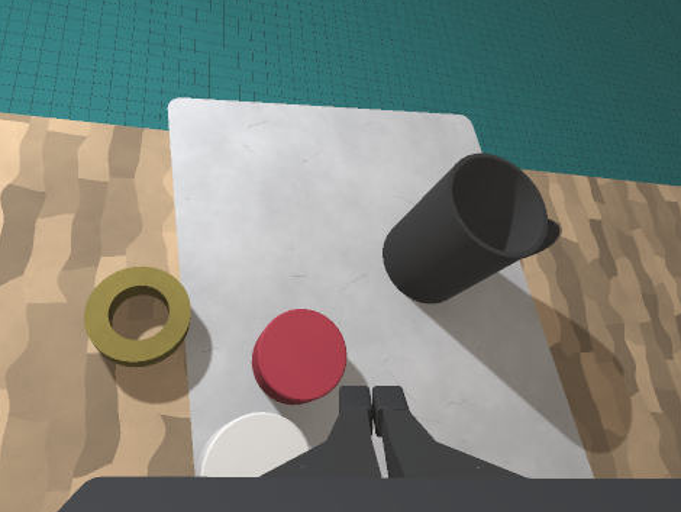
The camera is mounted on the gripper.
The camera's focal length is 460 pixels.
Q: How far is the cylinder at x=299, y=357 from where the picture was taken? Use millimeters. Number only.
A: 275
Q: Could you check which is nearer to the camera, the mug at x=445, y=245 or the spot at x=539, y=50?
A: mug at x=445, y=245
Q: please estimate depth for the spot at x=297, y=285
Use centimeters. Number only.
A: 32.0
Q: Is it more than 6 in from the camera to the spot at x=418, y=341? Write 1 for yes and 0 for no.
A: 1
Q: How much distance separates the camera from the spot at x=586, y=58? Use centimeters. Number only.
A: 174.4
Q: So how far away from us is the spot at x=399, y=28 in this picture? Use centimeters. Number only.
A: 145.9
